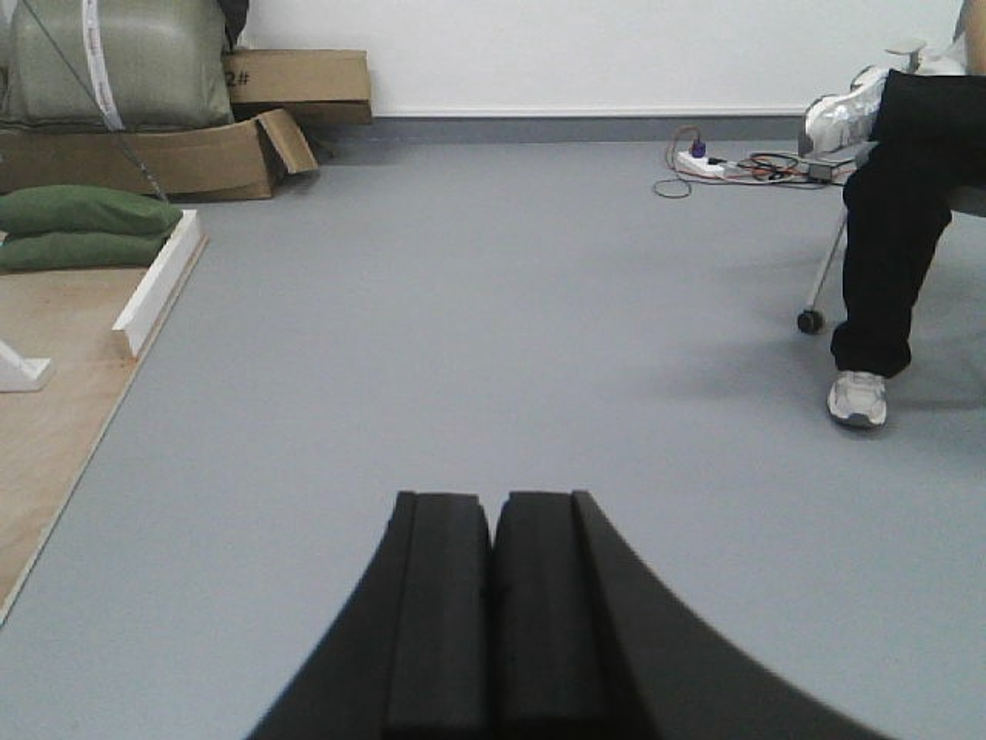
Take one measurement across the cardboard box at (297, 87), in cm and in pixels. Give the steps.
Physical span ≈ 23.7 cm
Edge pixels: (297, 50), (297, 119)
Span in the image = 119 − 50 = 69 px
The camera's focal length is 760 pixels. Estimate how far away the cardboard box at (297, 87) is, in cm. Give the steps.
Depth = focal length × physical span / span in the image = 760 × 23.7 / 69 = 261.0 cm
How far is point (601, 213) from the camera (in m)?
2.518
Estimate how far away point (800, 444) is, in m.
1.548
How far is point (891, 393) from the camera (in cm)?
170.2
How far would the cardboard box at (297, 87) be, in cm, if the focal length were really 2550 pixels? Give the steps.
Depth = focal length × physical span / span in the image = 2550 × 23.7 / 69 = 875.9 cm
